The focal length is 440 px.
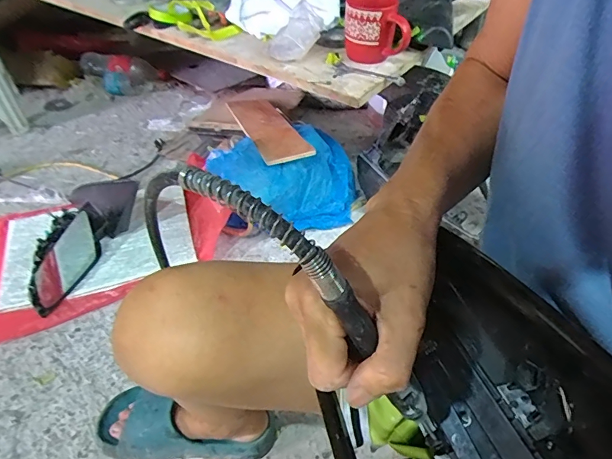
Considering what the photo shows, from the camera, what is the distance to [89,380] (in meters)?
0.764

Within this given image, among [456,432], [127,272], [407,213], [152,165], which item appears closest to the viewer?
[407,213]

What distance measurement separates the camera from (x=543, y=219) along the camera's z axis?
0.249 metres

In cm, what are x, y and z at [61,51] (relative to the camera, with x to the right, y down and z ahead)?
(-86.6, -63.3, 155.9)

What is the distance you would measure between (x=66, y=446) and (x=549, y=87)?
791mm

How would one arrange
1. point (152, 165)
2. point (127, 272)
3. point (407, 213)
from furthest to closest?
point (152, 165) → point (127, 272) → point (407, 213)

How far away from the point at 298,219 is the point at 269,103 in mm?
533

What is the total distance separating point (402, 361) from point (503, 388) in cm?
11.9

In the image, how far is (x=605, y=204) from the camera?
8.75 inches

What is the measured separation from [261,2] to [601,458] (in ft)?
3.059

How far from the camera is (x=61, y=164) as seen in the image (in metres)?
1.233

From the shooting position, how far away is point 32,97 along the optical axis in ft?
4.917

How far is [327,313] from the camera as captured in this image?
219mm

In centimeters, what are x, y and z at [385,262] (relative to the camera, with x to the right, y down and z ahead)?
(4.2, 1.8, 23.2)

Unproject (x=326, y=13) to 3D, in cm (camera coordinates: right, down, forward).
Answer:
(4.1, -43.0, 87.4)

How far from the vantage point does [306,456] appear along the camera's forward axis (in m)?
0.677

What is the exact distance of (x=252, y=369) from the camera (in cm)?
30.6

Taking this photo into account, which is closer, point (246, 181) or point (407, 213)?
point (407, 213)

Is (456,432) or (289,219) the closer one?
(456,432)

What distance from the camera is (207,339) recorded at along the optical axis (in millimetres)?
291

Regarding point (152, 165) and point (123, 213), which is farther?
point (152, 165)

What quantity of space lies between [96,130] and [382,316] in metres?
1.399

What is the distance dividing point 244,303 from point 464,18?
3.024 ft
